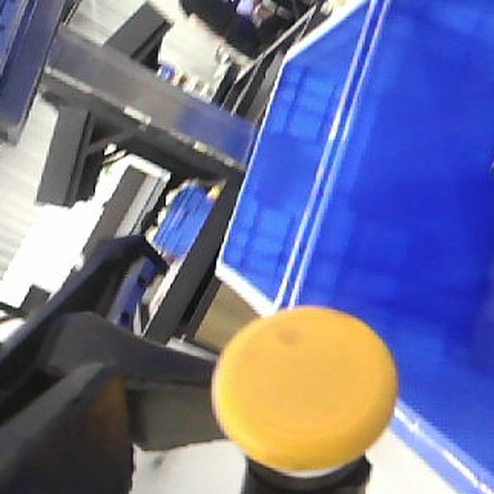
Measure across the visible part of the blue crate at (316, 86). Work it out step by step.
Physical size ≈ 31.6 cm
Edge pixels: (247, 297), (337, 19)
Size in the image = sqrt((337 - 247)^2 + (297 - 19)^2) = 292 px
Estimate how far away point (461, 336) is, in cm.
63.4
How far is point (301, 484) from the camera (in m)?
0.17
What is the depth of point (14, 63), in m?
0.96
